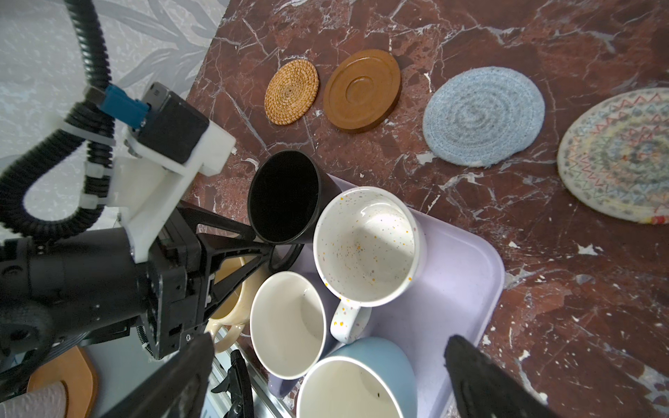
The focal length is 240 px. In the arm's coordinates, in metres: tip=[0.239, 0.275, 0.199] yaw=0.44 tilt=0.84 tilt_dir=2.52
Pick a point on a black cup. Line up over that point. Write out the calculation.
Black cup: at (293, 180)
Where the gripper would land: (406, 298)
Offset right in the image ≈ -0.100 m
Offset up in the image ≈ 0.122 m
Image right, in the arm's axes = (cos(yaw), sin(yaw)) = (cos(0.44), sin(0.44)) = (0.905, 0.426)
Image up, in the arm's axes = (-sin(yaw), cos(yaw)) = (-0.426, 0.905)
Move = offset right × image right + offset up × image up = -0.100 × (0.905, 0.426) + 0.122 × (-0.426, 0.905) = (-0.142, 0.068) m
New position = tip + move = (0.239, 0.275) + (-0.142, 0.068) = (0.097, 0.343) m
Distance to move = √((-0.142)² + 0.068²) = 0.157 m
Lined up to begin with (within 0.02 m)? 0.157 ≥ 0.02, so no
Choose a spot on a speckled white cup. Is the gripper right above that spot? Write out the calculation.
Speckled white cup: at (370, 247)
Where the gripper would land: (406, 298)
Offset right in the image ≈ -0.036 m
Offset up in the image ≈ 0.053 m
Image right, in the arm's axes = (cos(yaw), sin(yaw)) = (cos(0.44), sin(0.44)) = (0.905, 0.426)
Image up, in the arm's axes = (-sin(yaw), cos(yaw)) = (-0.426, 0.905)
Move = offset right × image right + offset up × image up = -0.036 × (0.905, 0.426) + 0.053 × (-0.426, 0.905) = (-0.055, 0.033) m
New position = tip + move = (0.239, 0.275) + (-0.055, 0.033) = (0.184, 0.308) m
Distance to move = √((-0.055)² + 0.033²) = 0.064 m
Lined up (within 0.02 m)? 0.064 ≥ 0.02, so no
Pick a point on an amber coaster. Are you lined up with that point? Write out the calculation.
Amber coaster: at (363, 86)
Where the gripper would land: (406, 298)
Offset right in the image ≈ -0.033 m
Offset up in the image ≈ 0.259 m
Image right, in the arm's axes = (cos(yaw), sin(yaw)) = (cos(0.44), sin(0.44)) = (0.905, 0.426)
Image up, in the arm's axes = (-sin(yaw), cos(yaw)) = (-0.426, 0.905)
Move = offset right × image right + offset up × image up = -0.033 × (0.905, 0.426) + 0.259 × (-0.426, 0.905) = (-0.140, 0.220) m
New position = tip + move = (0.239, 0.275) + (-0.140, 0.220) = (0.099, 0.495) m
Distance to move = √((-0.140)² + 0.220²) = 0.261 m
Lined up (within 0.02 m)? 0.261 ≥ 0.02, so no
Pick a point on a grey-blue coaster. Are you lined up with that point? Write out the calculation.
Grey-blue coaster: at (484, 112)
Where the gripper would land: (406, 298)
Offset right in the image ≈ 0.096 m
Offset up in the image ≈ 0.179 m
Image right, in the arm's axes = (cos(yaw), sin(yaw)) = (cos(0.44), sin(0.44)) = (0.905, 0.426)
Image up, in the arm's axes = (-sin(yaw), cos(yaw)) = (-0.426, 0.905)
Move = offset right × image right + offset up × image up = 0.096 × (0.905, 0.426) + 0.179 × (-0.426, 0.905) = (0.011, 0.203) m
New position = tip + move = (0.239, 0.275) + (0.011, 0.203) = (0.250, 0.478) m
Distance to move = √(0.011² + 0.203²) = 0.203 m
Lined up (within 0.02 m)? 0.203 ≥ 0.02, so no
